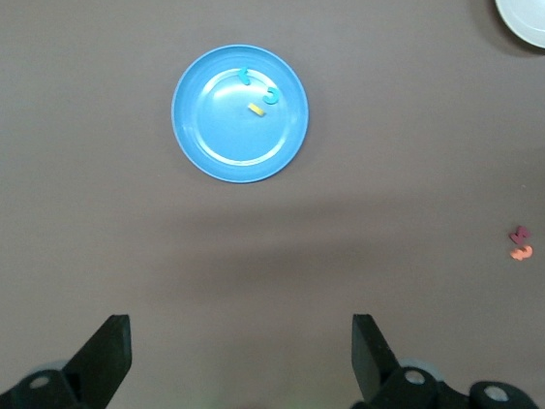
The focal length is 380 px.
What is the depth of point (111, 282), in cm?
61.6
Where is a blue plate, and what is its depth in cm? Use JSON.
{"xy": [240, 106], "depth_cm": 55.8}
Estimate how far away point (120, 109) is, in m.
0.568
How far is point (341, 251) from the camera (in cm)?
59.9
